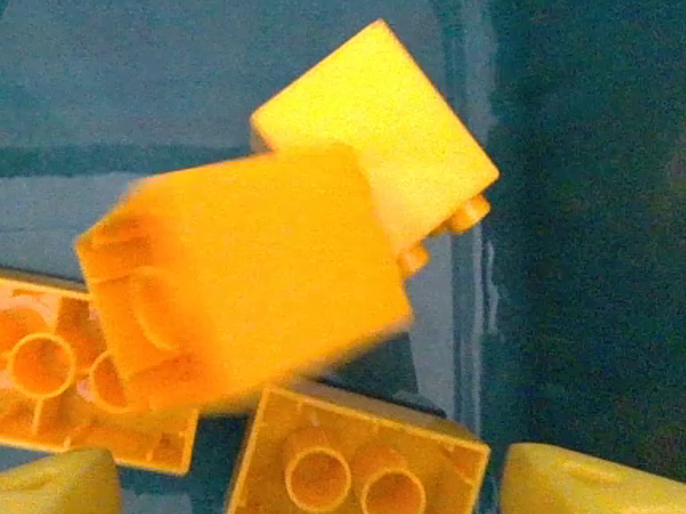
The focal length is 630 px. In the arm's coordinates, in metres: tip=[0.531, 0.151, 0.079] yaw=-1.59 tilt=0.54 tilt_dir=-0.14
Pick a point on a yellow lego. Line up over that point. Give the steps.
Yellow lego: at (367, 98)
Where the gripper would land: (295, 426)
Error right in the picture: about 0.013 m
Error up in the picture: about 0.064 m
Picture right, in the arm's axes = (cos(yaw), sin(yaw)) = (cos(-1.59), sin(-1.59)) = (-0.019, -1.000)
Picture up, in the arm's axes = (-sin(yaw), cos(yaw)) = (1.000, -0.019)
Move = error right * picture right + error up * picture up = 0.013 * (-0.019, -1.000) + 0.064 * (1.000, -0.019) = (0.064, -0.014) m
New position = tip + move = (0.531, 0.151) + (0.064, -0.014) = (0.595, 0.137) m
Length of the move = sqrt(0.064^2 + (-0.014)^2) = 0.066 m
Lined up before moving (within 0.02 m)? 0.066 >= 0.02, so no
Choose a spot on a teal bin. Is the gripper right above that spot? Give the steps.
Teal bin: at (35, 34)
Where the gripper would land: (295, 426)
Error right in the picture: about -0.060 m
Error up in the picture: about 0.090 m
Picture right, in the arm's axes = (cos(yaw), sin(yaw)) = (cos(-1.59), sin(-1.59)) = (-0.019, -1.000)
Picture up, in the arm's axes = (-sin(yaw), cos(yaw)) = (1.000, -0.019)
Move = error right * picture right + error up * picture up = -0.060 * (-0.019, -1.000) + 0.090 * (1.000, -0.019) = (0.091, 0.058) m
New position = tip + move = (0.531, 0.151) + (0.091, 0.058) = (0.622, 0.209) m
Length of the move = sqrt(0.091^2 + 0.058^2) = 0.108 m
Lined up (within 0.02 m)? 0.108 >= 0.02, so no
